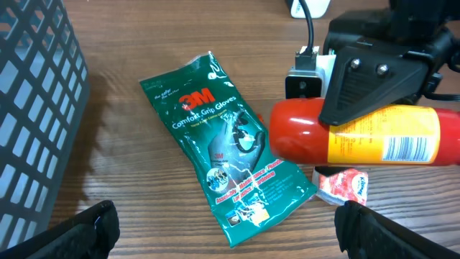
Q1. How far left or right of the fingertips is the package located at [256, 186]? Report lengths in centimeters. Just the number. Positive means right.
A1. +3.5

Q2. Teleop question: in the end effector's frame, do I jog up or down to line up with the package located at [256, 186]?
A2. down

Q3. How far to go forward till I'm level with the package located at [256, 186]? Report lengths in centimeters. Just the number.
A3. 17.7

